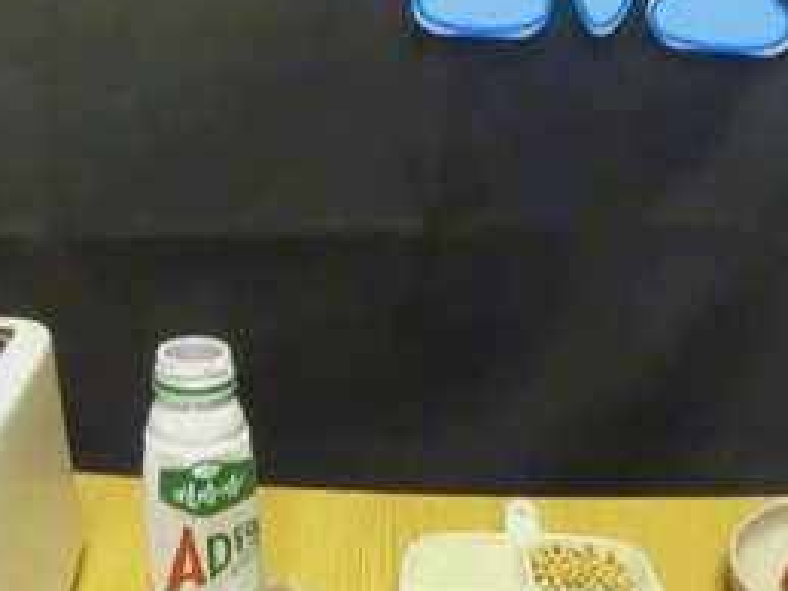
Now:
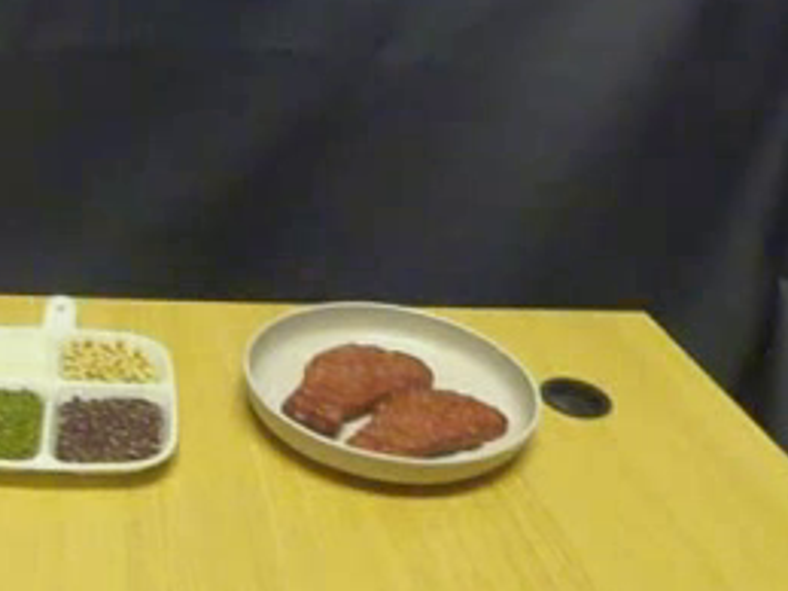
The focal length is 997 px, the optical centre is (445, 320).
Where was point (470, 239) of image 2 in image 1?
out of view
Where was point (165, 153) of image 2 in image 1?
[596, 333]
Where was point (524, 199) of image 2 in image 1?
out of view
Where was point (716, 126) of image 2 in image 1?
out of view
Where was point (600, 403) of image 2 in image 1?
out of view
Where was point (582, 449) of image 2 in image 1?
out of view
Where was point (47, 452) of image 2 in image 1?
out of view
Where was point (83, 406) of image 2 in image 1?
out of view
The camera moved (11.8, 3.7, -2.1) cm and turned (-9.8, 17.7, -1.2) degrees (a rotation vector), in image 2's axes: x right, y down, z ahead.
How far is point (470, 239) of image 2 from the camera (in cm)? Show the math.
In image 1: out of view, so can't triangulate
Depth ≈ 100.6 cm
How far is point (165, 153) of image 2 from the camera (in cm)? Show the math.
In image 1: (596, 333)
Lens distortion: too large to triangulate
Depth ≈ 85.3 cm
